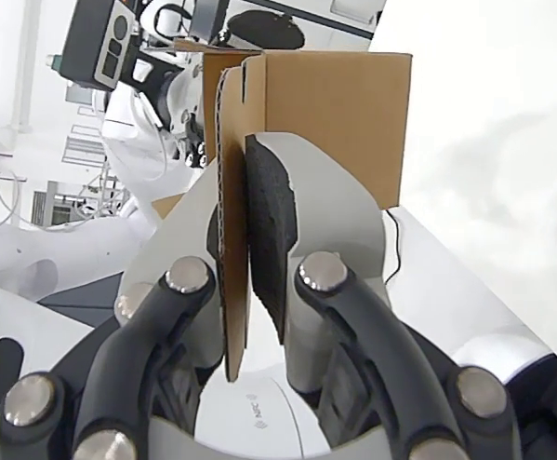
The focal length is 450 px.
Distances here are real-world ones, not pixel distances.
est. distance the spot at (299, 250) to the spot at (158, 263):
3.0 centimetres
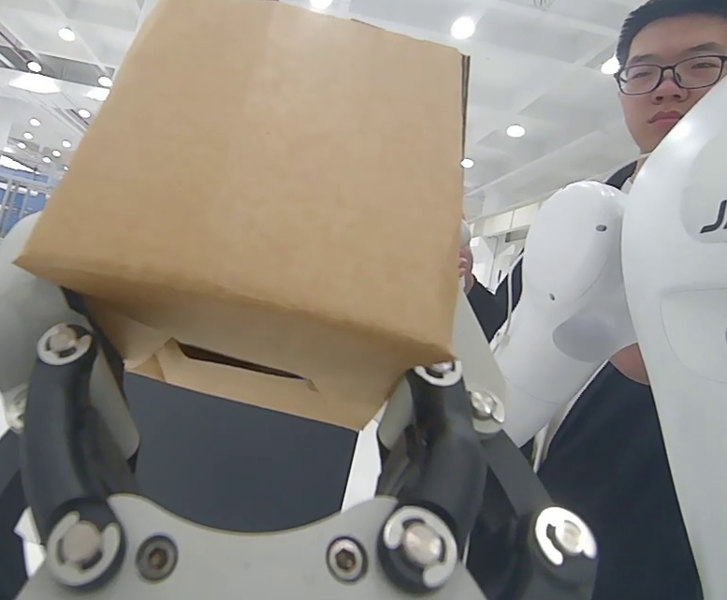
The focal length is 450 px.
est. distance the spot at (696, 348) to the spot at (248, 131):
22.5 centimetres
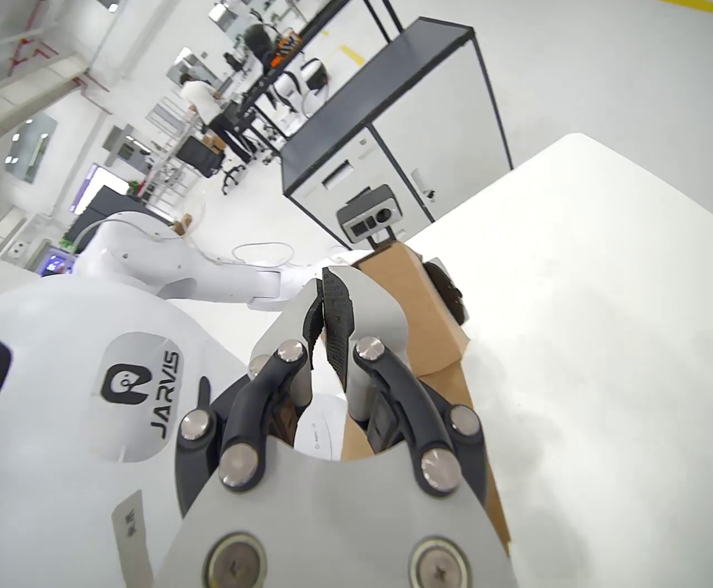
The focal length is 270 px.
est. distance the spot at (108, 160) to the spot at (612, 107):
672.6 centimetres
